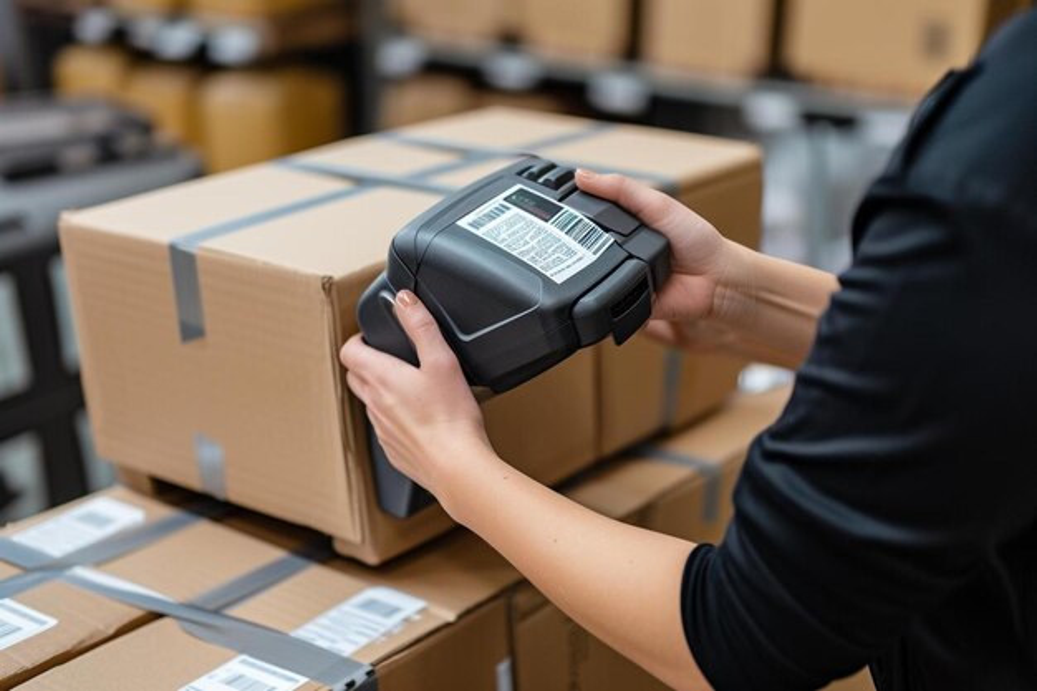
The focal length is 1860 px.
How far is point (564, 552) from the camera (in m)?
1.267
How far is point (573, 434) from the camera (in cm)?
160.1
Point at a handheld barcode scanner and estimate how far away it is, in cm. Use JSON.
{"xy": [514, 284], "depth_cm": 132.0}
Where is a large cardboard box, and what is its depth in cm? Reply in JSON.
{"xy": [295, 304], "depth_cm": 142.0}
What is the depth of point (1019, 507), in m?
1.121
